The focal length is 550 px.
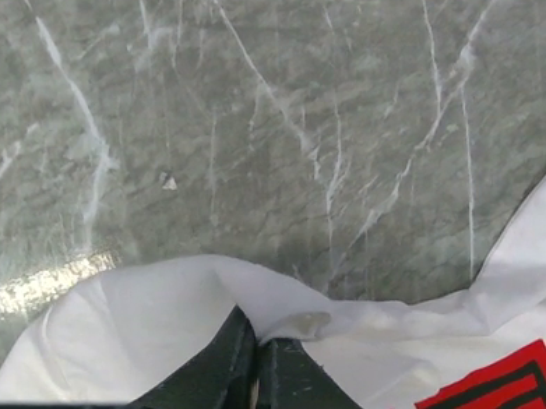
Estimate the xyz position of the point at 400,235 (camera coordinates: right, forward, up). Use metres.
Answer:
(0.088, 0.374, -0.021)

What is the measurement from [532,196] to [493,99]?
0.076 m

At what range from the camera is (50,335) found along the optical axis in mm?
312

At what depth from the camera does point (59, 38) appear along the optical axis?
1.142 ft

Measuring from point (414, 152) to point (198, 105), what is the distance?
0.151 meters

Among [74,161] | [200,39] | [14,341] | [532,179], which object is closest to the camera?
[14,341]

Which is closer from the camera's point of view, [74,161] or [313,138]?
[74,161]

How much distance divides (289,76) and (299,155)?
5.4 cm

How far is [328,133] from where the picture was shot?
37.4 cm

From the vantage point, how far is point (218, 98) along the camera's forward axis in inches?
14.28

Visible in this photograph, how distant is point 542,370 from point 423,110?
194mm

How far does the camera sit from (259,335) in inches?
4.58

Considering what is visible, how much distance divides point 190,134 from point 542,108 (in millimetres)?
262

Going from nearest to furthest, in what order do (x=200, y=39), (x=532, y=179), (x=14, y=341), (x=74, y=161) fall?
(x=14, y=341) < (x=74, y=161) < (x=200, y=39) < (x=532, y=179)

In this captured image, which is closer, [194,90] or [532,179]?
[194,90]

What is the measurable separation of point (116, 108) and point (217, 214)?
0.091 m

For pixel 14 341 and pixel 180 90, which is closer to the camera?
pixel 14 341

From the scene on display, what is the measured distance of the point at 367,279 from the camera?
1.198 ft

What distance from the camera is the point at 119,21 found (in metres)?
0.357

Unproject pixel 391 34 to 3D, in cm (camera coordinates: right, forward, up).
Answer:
(8.4, 39.4, 12.0)

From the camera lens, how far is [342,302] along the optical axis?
1.163 ft

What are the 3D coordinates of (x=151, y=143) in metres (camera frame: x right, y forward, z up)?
(-0.076, 0.350, 0.038)

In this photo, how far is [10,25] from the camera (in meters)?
0.343
